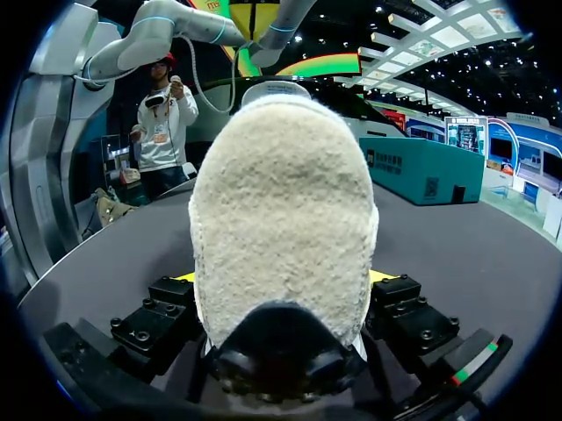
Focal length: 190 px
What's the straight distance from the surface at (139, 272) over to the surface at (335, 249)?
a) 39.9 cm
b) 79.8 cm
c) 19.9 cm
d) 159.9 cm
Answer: c
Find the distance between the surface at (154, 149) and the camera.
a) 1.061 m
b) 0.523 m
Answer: a
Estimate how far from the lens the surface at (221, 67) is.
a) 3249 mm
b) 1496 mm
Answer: a
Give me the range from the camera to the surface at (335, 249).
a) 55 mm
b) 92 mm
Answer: a
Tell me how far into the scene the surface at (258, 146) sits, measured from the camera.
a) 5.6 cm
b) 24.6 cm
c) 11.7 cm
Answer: a
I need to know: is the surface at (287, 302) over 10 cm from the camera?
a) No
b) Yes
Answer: a
